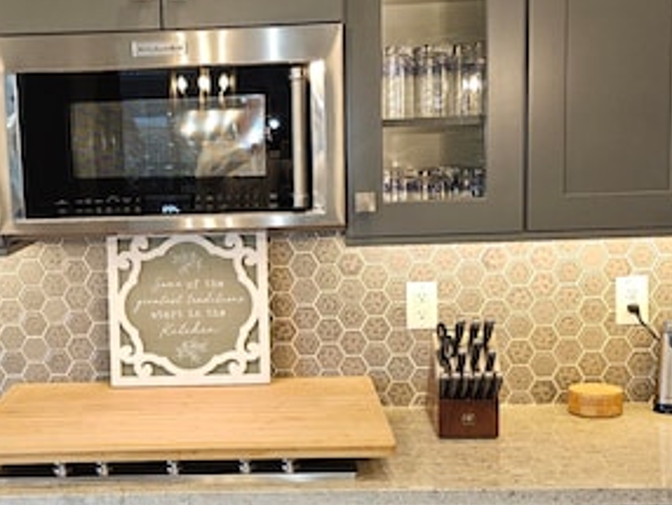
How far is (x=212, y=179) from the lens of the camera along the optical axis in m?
1.99

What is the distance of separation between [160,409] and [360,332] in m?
0.58

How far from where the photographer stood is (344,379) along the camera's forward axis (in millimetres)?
2375

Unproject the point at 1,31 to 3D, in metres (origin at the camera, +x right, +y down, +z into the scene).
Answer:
(-0.71, -0.47, 1.92)

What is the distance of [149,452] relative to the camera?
1.83 meters

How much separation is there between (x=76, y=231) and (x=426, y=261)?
892 millimetres

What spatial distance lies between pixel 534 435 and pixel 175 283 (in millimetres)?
920

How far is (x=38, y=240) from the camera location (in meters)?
2.20

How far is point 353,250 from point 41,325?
2.72 feet

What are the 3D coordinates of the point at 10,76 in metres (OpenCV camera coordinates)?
(-0.69, -0.37, 1.92)

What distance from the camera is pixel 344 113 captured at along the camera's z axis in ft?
6.68

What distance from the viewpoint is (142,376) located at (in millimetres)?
2312

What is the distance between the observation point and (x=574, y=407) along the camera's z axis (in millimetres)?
2311

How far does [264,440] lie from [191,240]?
2.07 feet

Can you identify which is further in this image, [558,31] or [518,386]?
[518,386]

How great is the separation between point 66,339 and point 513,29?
1.30 metres

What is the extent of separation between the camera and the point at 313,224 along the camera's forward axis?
203cm

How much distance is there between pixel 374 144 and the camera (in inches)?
81.2

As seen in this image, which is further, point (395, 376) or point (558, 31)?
point (395, 376)

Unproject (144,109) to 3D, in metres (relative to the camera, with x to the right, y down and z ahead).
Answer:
(-0.41, -0.31, 1.97)

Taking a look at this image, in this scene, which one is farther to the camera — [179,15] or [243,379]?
[243,379]
